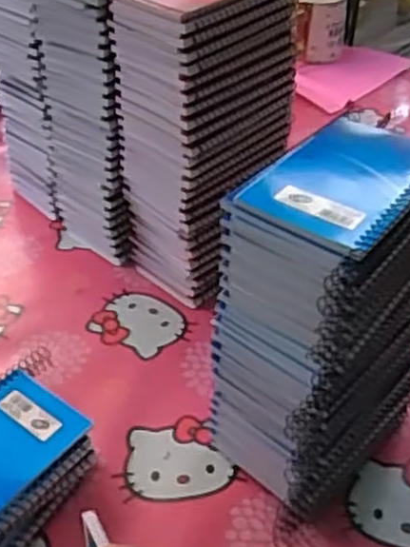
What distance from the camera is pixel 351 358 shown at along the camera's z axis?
45.3 centimetres

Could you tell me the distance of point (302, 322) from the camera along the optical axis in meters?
0.453

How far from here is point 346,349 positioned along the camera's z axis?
0.441 m

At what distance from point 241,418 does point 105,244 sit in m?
0.287

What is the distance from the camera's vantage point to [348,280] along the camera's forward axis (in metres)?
0.408

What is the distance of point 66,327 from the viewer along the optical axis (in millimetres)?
674

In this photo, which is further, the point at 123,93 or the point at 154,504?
the point at 123,93

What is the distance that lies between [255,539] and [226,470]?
2.20 inches

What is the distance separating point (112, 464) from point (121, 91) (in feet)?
0.974

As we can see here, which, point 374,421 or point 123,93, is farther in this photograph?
point 123,93

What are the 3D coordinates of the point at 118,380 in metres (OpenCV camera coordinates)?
(-0.072, 0.087, 0.630)

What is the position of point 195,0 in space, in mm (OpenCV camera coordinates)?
(-7, -208, 551)

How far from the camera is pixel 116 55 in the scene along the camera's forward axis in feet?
1.964

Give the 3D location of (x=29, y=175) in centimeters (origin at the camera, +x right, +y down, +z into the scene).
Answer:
(-19.4, -10.7, 80.5)

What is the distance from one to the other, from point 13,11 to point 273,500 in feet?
1.571

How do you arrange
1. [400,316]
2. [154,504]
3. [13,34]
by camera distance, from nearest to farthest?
1. [400,316]
2. [154,504]
3. [13,34]

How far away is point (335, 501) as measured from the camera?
555 mm

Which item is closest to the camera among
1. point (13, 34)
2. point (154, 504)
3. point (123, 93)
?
point (154, 504)

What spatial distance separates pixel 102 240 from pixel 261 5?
0.971 ft

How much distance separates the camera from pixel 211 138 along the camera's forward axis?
601 millimetres

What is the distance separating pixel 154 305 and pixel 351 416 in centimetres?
25.3

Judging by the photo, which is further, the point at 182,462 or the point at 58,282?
the point at 58,282

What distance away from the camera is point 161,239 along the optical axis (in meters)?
0.683
